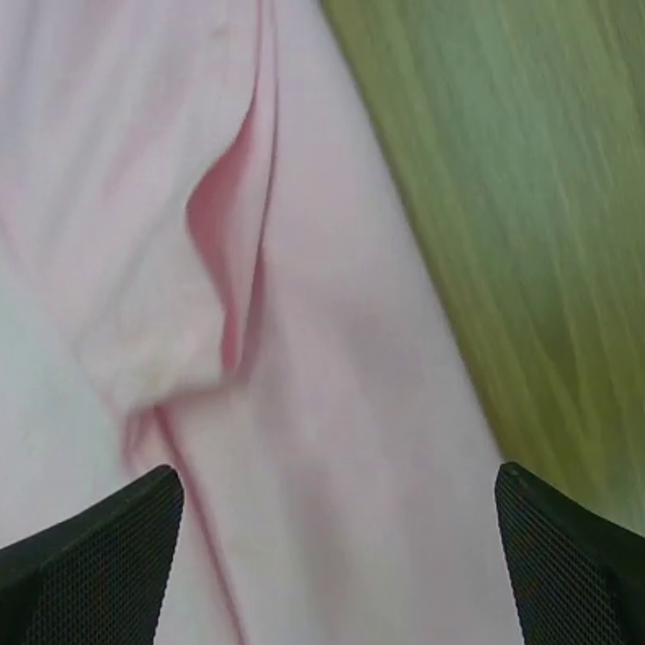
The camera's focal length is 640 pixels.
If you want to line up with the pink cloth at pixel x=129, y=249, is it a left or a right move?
left
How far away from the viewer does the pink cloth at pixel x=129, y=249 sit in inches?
8.9
